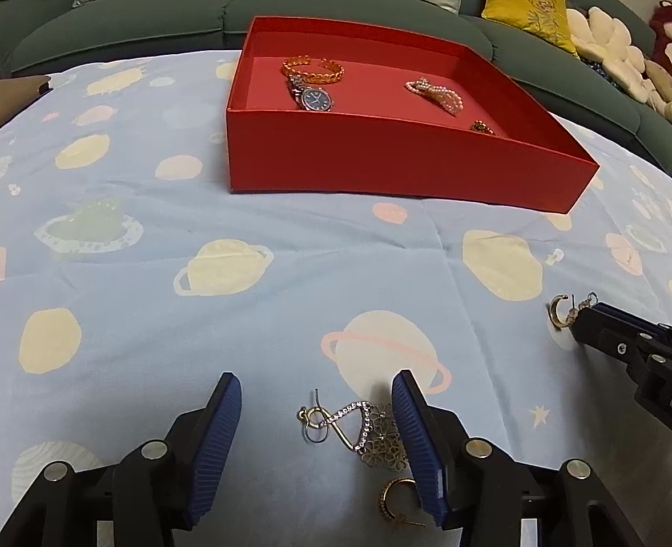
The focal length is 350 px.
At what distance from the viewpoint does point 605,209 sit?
10.00 inches

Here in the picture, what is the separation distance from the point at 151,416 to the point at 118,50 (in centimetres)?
96.2

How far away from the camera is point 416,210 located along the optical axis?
7.63 inches

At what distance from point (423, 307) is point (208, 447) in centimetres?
10.8

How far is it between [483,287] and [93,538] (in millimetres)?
183

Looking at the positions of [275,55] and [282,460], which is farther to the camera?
[275,55]

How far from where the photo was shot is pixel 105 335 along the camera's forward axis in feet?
0.397

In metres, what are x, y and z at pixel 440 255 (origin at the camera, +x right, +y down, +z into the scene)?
(0.053, -0.009, 0.175)

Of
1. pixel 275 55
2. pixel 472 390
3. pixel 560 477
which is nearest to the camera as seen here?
pixel 560 477

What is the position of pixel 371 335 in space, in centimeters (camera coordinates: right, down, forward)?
(1.5, 2.5, 14.2)

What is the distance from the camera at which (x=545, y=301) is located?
0.169 m

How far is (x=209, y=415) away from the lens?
0.087 m

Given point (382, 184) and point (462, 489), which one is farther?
point (382, 184)

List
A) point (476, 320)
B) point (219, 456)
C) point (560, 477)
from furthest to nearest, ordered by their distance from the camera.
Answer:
point (476, 320), point (219, 456), point (560, 477)

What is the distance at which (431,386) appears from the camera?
0.131 metres

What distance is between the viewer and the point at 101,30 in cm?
60.5

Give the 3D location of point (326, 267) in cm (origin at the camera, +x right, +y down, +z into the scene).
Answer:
(-0.4, -0.3, 15.9)

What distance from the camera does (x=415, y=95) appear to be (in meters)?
0.305

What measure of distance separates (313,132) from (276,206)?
0.142 feet

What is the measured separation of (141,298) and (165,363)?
0.111 feet

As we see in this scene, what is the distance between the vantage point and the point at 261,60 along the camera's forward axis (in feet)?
1.021

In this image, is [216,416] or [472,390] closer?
[216,416]

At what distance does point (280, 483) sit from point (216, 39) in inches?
36.34
